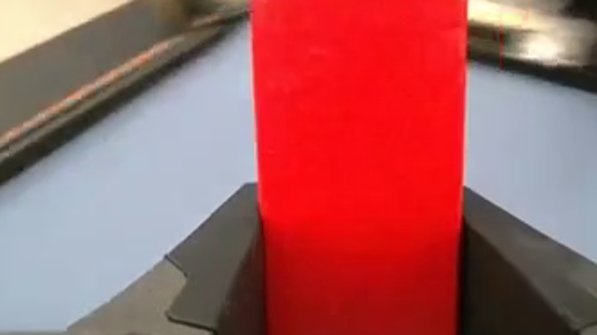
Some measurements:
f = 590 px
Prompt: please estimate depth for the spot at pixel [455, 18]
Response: I'd estimate 3.2 inches.

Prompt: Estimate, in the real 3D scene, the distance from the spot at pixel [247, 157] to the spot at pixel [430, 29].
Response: Looks like 14.5 inches.

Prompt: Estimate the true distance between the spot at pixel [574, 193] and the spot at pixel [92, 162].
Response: About 13.9 inches apart.

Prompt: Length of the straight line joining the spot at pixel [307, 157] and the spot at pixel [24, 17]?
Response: 111.3 inches

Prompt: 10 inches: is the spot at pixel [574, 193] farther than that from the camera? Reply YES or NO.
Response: YES.

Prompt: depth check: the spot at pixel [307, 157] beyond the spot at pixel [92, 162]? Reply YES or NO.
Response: NO.

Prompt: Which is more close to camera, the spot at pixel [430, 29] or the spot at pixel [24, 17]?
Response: The spot at pixel [430, 29] is nearer.

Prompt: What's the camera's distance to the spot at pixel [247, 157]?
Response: 17.6 inches or so.

